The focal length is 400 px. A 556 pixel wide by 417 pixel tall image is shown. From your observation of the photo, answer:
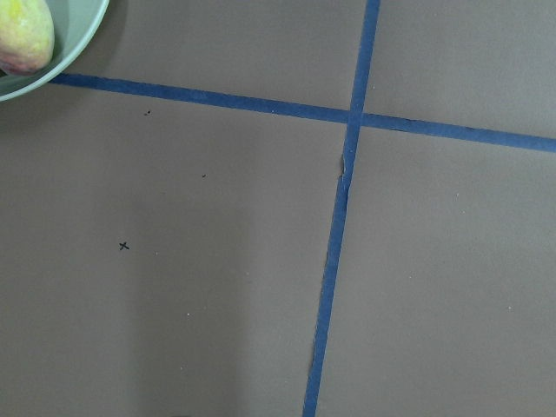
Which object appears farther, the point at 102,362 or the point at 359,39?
the point at 102,362

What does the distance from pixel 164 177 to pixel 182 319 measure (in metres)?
0.115

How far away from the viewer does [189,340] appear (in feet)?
1.070

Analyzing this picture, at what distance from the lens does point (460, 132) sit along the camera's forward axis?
311mm

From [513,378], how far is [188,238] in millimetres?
285

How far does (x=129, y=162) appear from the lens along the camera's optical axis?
31.7cm

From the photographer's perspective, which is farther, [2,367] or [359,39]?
[2,367]

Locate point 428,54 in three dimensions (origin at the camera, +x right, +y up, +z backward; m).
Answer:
(0.114, 0.117, -0.307)

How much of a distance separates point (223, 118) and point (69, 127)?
121mm

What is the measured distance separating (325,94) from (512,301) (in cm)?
22.1

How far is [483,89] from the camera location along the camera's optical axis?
30.8cm

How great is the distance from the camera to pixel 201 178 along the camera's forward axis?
0.317 m

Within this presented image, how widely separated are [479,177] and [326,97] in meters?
0.135

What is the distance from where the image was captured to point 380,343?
0.323 meters

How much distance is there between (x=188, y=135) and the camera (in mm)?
315

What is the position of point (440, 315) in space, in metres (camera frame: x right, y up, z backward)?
(0.129, -0.087, -0.321)

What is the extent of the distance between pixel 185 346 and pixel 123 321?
5.4 cm

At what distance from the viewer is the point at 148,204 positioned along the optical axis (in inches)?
12.55

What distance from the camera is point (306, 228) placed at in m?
0.318

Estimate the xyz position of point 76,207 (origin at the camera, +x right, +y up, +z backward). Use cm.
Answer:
(-16.2, 0.0, -32.0)
